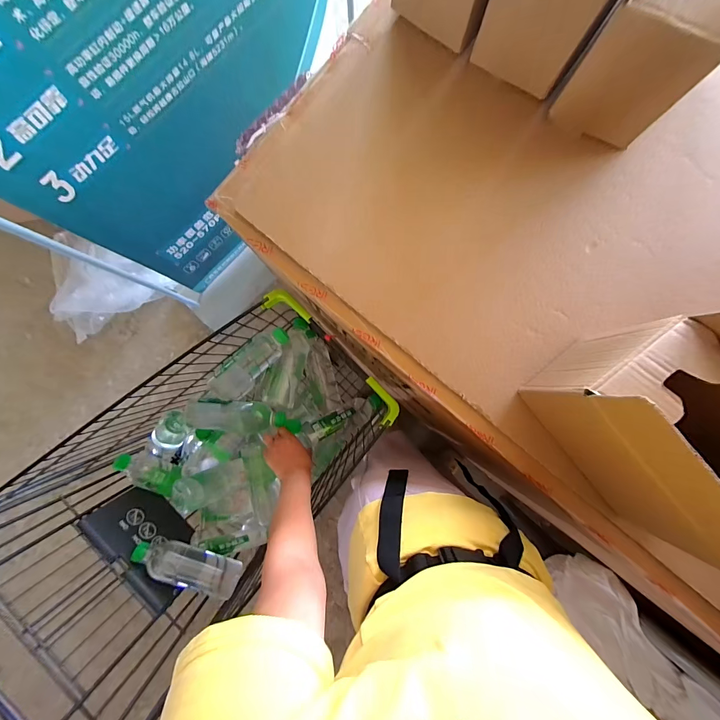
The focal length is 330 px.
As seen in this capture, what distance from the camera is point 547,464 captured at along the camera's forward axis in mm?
483

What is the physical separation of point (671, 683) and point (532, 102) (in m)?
1.208

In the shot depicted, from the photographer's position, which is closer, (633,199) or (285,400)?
(633,199)

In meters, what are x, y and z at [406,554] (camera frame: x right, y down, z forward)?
(0.054, 0.229, 0.389)

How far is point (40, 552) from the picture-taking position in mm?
552

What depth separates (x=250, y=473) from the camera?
0.661 m

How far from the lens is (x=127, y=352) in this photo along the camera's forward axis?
4.221 feet

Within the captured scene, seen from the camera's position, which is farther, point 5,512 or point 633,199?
point 5,512

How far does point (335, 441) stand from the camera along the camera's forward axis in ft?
2.587

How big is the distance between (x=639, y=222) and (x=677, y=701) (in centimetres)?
101.5

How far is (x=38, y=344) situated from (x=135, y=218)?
89.8 centimetres

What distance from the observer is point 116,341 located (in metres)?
1.279

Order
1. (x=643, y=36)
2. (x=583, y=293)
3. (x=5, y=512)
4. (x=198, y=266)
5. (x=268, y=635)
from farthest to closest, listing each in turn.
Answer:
(x=198, y=266) → (x=5, y=512) → (x=583, y=293) → (x=643, y=36) → (x=268, y=635)

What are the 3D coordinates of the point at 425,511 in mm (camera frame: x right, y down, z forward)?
(88, 203, 443)

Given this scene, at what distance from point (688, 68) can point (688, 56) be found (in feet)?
0.050

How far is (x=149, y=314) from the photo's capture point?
1.284 m

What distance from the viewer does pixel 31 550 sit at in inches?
21.53

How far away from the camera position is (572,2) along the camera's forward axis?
1.229 ft

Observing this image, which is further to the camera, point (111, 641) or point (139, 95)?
point (139, 95)

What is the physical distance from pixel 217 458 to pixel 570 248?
0.774 metres

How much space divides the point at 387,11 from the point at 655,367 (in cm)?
63.2

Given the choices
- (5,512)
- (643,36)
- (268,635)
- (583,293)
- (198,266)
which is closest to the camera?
(268,635)

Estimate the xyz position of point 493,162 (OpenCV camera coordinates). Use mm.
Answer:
(209, -310, 513)
